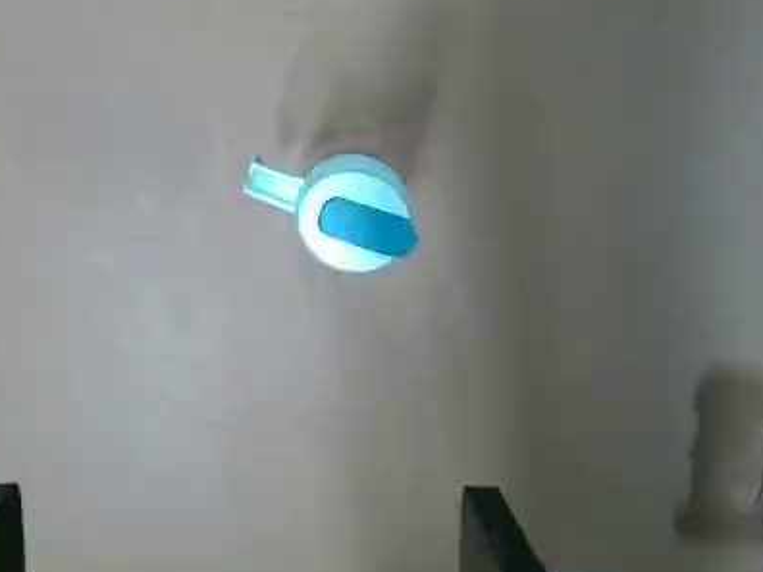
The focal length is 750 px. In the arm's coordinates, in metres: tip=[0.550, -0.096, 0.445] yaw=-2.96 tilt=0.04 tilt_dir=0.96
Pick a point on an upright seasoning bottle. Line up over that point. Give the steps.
Upright seasoning bottle: at (343, 214)
Spot straight below the gripper: (303, 232)
Error right in the picture ≈ 0.027 m
Error up in the picture ≈ 0.035 m
Picture right, in the arm's axes = (cos(yaw), sin(yaw)) = (cos(-2.96), sin(-2.96)) = (-0.984, -0.181)
Picture up, in the arm's axes = (-sin(yaw), cos(yaw)) = (0.181, -0.984)
Move = error right · picture right + error up · picture up = 0.027 · (-0.984, -0.181) + 0.035 · (0.181, -0.984) = (-0.020, -0.039) m
New position = tip + move = (0.550, -0.096) + (-0.020, -0.039) = (0.530, -0.135) m
Distance to move = √((-0.020)² + (-0.039)²) = 0.044 m
Lined up to begin with (within 0.02 m)? 0.044 ≥ 0.02, so no
